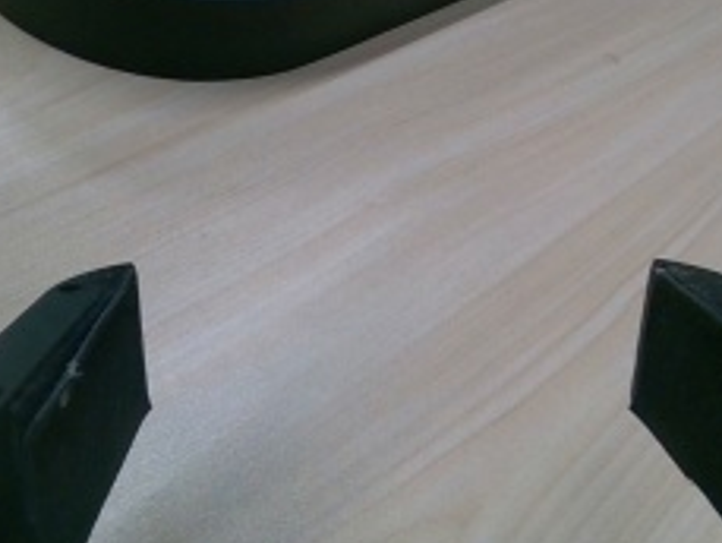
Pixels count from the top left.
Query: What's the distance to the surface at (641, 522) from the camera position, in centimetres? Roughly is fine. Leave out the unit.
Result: 17
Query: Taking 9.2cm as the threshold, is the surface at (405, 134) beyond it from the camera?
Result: Yep.
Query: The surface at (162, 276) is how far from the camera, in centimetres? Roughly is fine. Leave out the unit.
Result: 17
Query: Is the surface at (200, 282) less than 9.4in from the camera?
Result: Yep.
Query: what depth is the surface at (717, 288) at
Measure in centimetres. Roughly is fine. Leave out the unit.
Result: 9
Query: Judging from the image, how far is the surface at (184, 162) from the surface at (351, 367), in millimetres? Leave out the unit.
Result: 72
